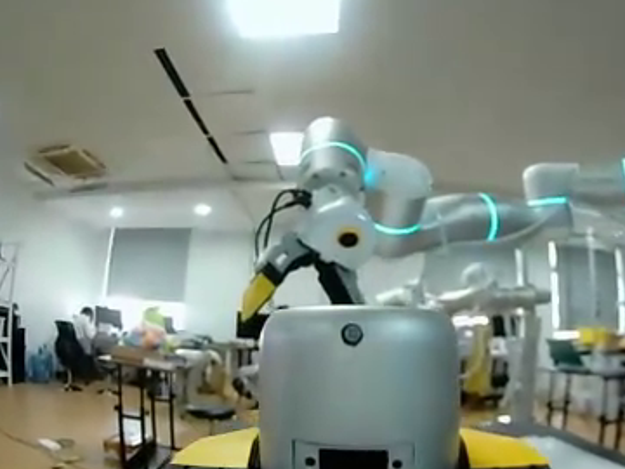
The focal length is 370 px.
[request] From this vantage point, how far off is the point at <292, 59>?
[a] 2.26 m
[b] 1.46 m
[reply] [a]
[request] How far does the camera sit from the point at <179, 23>?
[a] 1.21 m
[b] 1.88 m
[reply] [b]
[request] Check if the point at <330, 40> is closer to camera than the point at <577, 145>.
[a] Yes
[b] No
[reply] [a]
[request] checking depth order, the point at <110, 263> or the point at <337, 205> nearer the camera?
[a] the point at <337, 205>
[b] the point at <110, 263>
[reply] [a]
[request] How much distance separates the camera from the point at <394, 103>?
[a] 2.64 m
[b] 1.28 m
[reply] [a]
[request] Distance, the point at <110, 263> to the point at <179, 23>?
[a] 2.38 m
[b] 4.09 m
[c] 0.80 m
[d] 1.38 m
[reply] [b]
